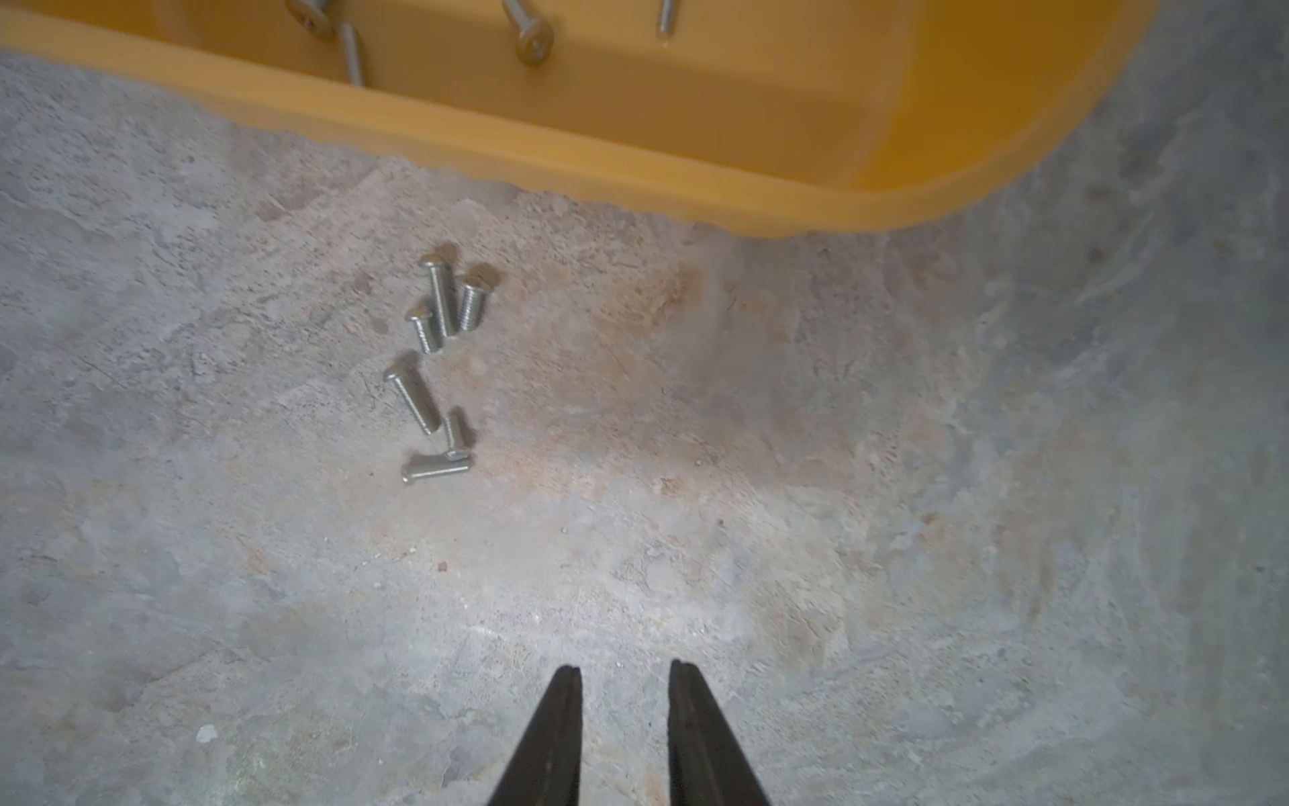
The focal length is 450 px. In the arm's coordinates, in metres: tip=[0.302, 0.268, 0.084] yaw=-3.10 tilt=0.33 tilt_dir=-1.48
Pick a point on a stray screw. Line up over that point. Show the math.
Stray screw: at (476, 289)
Spot straight below the gripper: (631, 547)
Gap right in the picture ≈ -0.050 m
Gap up in the picture ≈ 0.083 m
Picture right, in the arm's axes = (cos(yaw), sin(yaw)) = (cos(-3.10), sin(-3.10)) = (-0.999, -0.042)
Picture up, in the arm's axes = (-sin(yaw), cos(yaw)) = (0.042, -0.999)
Move = gap right × picture right + gap up × picture up = -0.050 × (-0.999, -0.042) + 0.083 × (0.042, -0.999) = (0.053, -0.081) m
Goal = tip + move = (0.302, 0.268) + (0.053, -0.081) = (0.355, 0.187) m
Length of the move = √(0.053² + (-0.081)²) = 0.097 m
Lined up already (within 0.02 m)? 0.097 ≥ 0.02, so no
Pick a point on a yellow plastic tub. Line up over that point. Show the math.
Yellow plastic tub: at (799, 115)
Spot straight below the gripper: (631, 547)
Gap right in the picture ≈ 0.051 m
Gap up in the picture ≈ 0.133 m
Picture right, in the arm's axes = (cos(yaw), sin(yaw)) = (cos(-3.10), sin(-3.10)) = (-0.999, -0.042)
Picture up, in the arm's axes = (-sin(yaw), cos(yaw)) = (0.042, -0.999)
Move = gap right × picture right + gap up × picture up = 0.051 × (-0.999, -0.042) + 0.133 × (0.042, -0.999) = (-0.045, -0.135) m
Goal = tip + move = (0.302, 0.268) + (-0.045, -0.135) = (0.257, 0.133) m
Length of the move = √((-0.045)² + (-0.135)²) = 0.142 m
Lined up already (within 0.02 m)? 0.142 ≥ 0.02, so no
